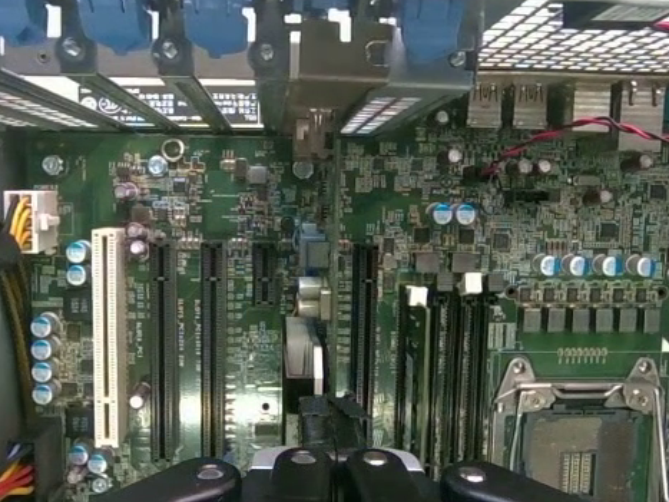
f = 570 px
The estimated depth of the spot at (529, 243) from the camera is 9.4 inches.
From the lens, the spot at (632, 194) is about 9.6 inches away.
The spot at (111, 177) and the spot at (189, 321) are 2.6 inches apart.
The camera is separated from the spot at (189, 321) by 9.0 inches.
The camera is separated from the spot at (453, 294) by 9.2 inches.
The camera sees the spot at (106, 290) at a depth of 8.4 inches.
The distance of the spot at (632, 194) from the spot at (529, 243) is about 1.9 inches.
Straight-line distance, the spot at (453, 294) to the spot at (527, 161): 2.4 inches.
